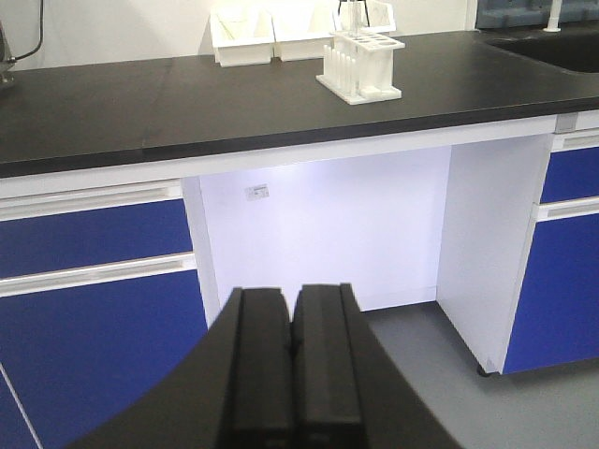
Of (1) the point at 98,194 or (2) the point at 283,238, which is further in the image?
(2) the point at 283,238

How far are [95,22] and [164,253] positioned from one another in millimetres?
825

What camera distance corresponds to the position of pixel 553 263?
97.3 centimetres

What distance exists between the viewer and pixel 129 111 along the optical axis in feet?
2.921

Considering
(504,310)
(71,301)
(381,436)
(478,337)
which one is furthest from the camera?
(478,337)

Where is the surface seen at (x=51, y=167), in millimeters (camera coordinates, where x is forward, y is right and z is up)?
(709, -362, 56)

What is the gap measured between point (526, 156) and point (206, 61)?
2.761 feet

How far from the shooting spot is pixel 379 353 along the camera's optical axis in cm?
8.9

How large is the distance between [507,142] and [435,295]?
64.0 cm

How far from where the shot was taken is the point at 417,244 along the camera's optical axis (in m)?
1.354

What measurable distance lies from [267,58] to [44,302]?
0.771 m

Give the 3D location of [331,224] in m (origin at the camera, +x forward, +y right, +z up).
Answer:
(1.275, 0.119, -0.055)

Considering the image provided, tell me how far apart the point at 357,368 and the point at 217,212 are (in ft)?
3.738

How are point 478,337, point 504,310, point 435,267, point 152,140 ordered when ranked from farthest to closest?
point 435,267 > point 478,337 > point 504,310 > point 152,140

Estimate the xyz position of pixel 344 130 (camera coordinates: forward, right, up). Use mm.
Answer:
(751, 92, 120)

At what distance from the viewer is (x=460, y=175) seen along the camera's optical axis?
1185 millimetres

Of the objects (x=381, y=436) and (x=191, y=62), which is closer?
(x=381, y=436)

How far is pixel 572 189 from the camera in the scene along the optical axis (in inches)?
35.05

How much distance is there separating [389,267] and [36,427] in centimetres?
96.4

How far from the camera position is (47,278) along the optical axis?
31.86 inches

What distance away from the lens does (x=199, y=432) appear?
0.212ft

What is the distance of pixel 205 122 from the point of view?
81.0cm

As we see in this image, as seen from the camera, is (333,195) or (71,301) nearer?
(71,301)
